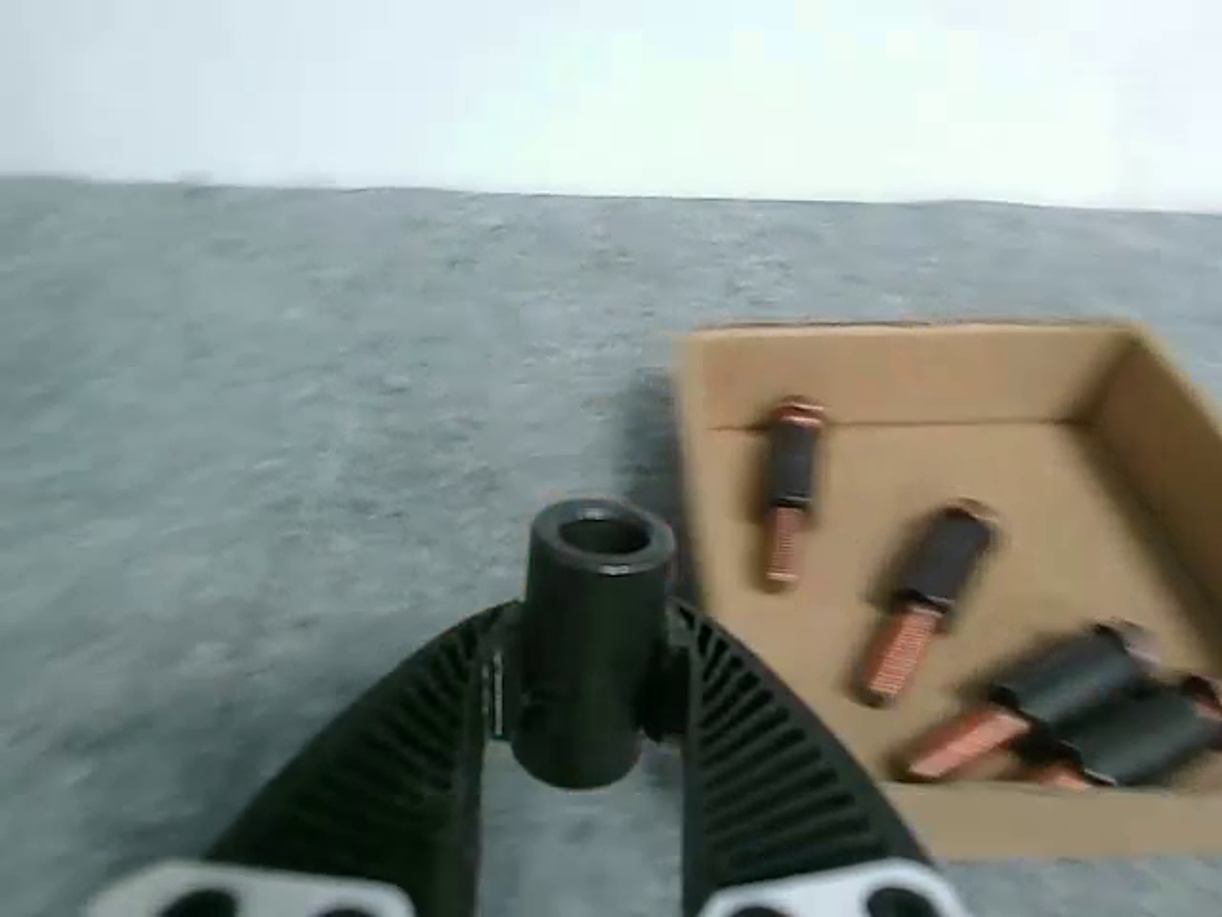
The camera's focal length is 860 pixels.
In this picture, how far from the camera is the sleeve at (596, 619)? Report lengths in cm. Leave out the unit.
11.0
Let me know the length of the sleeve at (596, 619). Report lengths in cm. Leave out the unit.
4.0
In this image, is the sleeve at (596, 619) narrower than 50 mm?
Yes.
